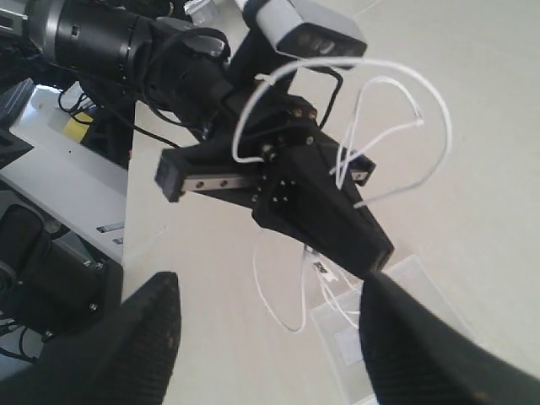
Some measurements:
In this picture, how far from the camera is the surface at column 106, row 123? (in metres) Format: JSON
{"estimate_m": 1.292}
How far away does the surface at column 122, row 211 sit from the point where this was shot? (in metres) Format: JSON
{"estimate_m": 1.499}
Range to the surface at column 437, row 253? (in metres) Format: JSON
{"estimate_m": 0.388}
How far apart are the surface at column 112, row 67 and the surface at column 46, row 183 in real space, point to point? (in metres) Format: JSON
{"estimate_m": 1.251}
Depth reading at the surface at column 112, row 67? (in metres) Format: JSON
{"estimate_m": 0.311}
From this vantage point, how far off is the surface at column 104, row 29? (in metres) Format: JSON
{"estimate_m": 0.303}
